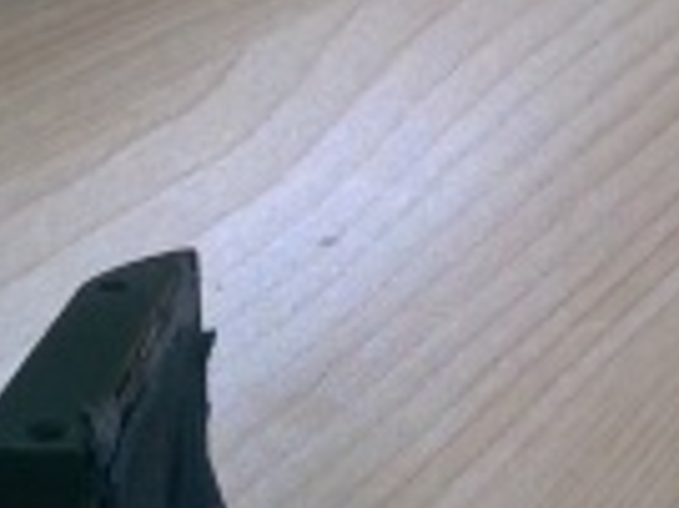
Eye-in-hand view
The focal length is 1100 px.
> Is distance camera to the surface at (279, 108) smaller than 8 cm? Return a boolean.
false
> distance from camera to the surface at (269, 409)?
Maybe 16.2 cm.
> the depth at the surface at (580, 173)?
It's 19.4 cm away.
> what is distance of the surface at (183, 178) to the camera
17.5 cm.
> distance from the surface at (580, 173) to the surface at (183, 178)?
The distance is about 7.0 cm.
